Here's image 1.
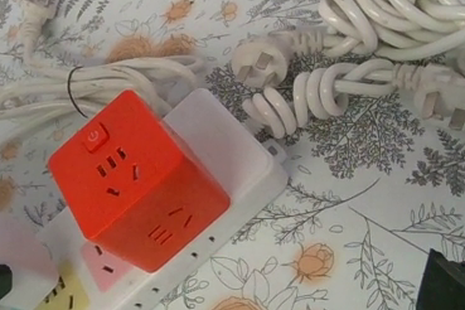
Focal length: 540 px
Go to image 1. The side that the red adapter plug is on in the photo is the left.
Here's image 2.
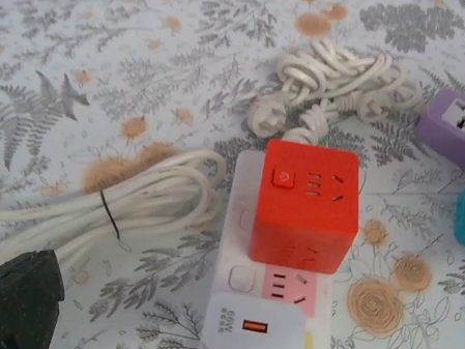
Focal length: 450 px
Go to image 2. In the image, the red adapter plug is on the right.
